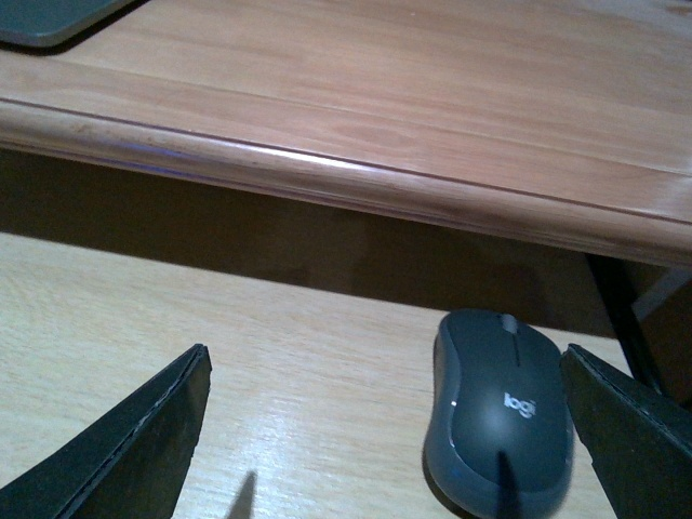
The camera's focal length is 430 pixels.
The segment joining the mouse at <500, 415> and the light wooden pull-out tray at <163, 314> has a length of 161 mm.
Of the mouse at <500, 415> and the light wooden pull-out tray at <163, 314>, the more remote from the camera is the light wooden pull-out tray.
Point <201, 72> has a depth from the camera of 226 mm.
The depth of point <639, 426> is 77 mm.
Point <196, 317> appears at a camera distance of 216 mm.
